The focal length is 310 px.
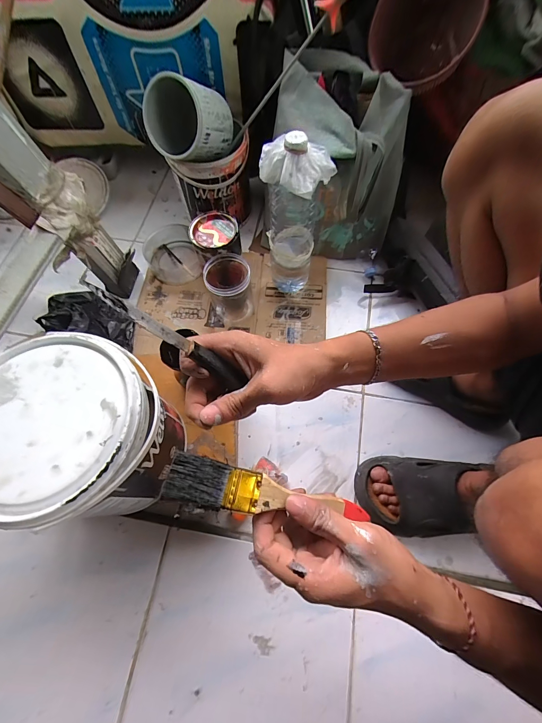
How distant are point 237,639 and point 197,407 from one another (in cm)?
41.2

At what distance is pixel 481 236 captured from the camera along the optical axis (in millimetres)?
350

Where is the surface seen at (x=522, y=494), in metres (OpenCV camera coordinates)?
(0.145, 0.077, 0.180)

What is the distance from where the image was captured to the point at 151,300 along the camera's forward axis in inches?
28.17

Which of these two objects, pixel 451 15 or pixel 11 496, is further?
pixel 451 15

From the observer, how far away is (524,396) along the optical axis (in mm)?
464

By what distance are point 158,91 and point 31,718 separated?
96.4 centimetres

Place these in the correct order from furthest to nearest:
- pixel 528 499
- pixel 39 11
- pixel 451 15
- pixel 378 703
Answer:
pixel 39 11
pixel 451 15
pixel 378 703
pixel 528 499

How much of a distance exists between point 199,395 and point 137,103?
2.599 feet

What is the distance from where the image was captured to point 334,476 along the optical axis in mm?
566

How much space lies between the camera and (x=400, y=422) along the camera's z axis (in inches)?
23.51

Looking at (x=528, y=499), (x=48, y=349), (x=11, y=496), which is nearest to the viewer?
(x=528, y=499)

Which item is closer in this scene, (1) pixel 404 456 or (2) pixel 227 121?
(1) pixel 404 456

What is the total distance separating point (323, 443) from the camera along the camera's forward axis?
58.4cm

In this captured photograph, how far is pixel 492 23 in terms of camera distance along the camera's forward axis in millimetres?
492

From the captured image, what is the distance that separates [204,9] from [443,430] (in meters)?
0.924

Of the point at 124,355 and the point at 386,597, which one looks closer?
the point at 386,597

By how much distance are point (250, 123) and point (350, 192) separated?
0.329 m

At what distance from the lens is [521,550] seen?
173mm

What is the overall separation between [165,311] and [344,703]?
0.726 metres

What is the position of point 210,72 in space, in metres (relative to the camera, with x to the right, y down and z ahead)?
(-0.128, -0.608, 0.655)

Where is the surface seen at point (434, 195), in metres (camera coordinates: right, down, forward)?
(0.403, -0.408, 0.767)

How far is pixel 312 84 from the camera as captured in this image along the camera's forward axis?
21.23 inches
